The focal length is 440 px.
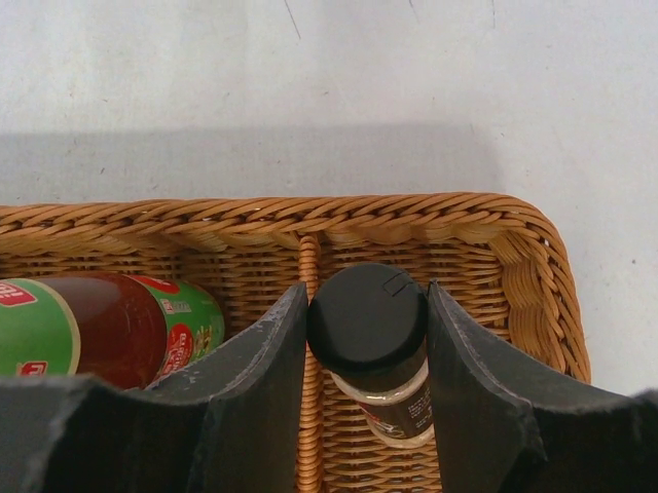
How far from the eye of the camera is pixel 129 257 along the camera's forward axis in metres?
0.271

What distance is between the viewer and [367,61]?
28.6cm

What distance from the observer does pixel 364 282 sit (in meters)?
0.138

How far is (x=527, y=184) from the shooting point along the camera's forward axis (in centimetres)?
26.6

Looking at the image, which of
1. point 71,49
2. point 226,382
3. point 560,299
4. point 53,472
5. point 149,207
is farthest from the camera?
point 71,49

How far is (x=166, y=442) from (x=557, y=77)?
310 mm

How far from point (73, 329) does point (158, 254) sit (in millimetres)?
133

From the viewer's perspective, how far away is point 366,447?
0.245 metres

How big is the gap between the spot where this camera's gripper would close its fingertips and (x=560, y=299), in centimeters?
11.0

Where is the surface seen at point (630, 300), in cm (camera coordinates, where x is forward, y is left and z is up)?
(25.1, -18.3, -3.3)

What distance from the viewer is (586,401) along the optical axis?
0.191 feet

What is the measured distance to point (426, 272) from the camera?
10.04 inches

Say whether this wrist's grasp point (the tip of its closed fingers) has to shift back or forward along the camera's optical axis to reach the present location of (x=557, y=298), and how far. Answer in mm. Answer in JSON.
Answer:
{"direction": "forward", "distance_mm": 51}

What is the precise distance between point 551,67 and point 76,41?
31.2 centimetres

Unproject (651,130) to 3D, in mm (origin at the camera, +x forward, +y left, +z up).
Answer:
(263, -207, 74)

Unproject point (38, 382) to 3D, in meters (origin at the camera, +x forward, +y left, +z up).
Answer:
(0.037, 0.023, -0.011)

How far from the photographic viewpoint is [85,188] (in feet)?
0.956

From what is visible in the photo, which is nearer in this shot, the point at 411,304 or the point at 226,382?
the point at 226,382

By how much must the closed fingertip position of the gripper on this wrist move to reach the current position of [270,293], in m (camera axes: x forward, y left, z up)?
(0.115, 0.047, -0.010)

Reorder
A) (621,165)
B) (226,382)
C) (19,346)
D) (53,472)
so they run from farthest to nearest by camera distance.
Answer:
(621,165) → (19,346) → (226,382) → (53,472)

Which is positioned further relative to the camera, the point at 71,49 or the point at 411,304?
the point at 71,49

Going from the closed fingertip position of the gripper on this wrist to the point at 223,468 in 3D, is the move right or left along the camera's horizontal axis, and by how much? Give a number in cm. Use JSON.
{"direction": "left", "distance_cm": 2.7}

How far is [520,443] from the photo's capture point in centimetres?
5.0

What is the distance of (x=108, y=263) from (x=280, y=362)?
0.217m

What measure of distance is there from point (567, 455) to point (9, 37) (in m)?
0.387

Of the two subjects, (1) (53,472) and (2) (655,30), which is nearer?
(1) (53,472)
